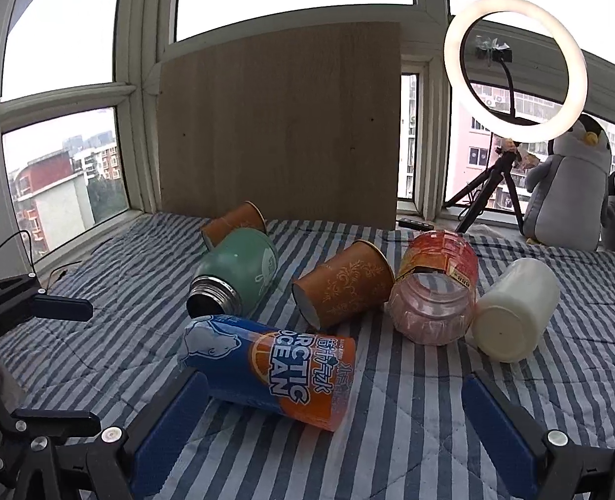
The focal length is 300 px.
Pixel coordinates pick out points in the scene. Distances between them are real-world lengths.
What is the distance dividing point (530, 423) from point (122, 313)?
1.349 ft

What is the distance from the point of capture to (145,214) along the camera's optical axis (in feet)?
2.571

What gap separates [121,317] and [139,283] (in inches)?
3.21

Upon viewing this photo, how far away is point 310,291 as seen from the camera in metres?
0.275

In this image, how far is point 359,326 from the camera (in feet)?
0.967

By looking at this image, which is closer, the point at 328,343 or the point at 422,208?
the point at 328,343

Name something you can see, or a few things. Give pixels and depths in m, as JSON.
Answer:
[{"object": "green flask", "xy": [238, 276], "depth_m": 0.293}, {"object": "white cup", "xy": [513, 311], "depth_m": 0.205}, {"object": "brown paper cup", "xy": [342, 286], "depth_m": 0.279}, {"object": "blue Arctic Ocean bottle", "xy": [272, 374], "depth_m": 0.178}, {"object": "red-labelled plastic bottle", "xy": [435, 286], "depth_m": 0.238}]

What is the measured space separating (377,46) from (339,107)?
0.142m

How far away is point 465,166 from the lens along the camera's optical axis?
571mm

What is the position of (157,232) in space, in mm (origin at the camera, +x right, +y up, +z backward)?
(-322, 44, -598)

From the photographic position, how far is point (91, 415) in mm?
116

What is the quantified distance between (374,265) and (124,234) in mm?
579

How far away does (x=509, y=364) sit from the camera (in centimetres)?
22.2

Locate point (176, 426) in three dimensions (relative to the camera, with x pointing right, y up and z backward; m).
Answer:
(-0.043, -0.054, -0.078)

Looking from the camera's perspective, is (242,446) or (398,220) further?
(398,220)

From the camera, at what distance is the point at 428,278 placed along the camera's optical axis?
238 millimetres

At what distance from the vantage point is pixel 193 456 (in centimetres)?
16.8

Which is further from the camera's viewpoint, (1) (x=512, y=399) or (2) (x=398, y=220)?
(2) (x=398, y=220)
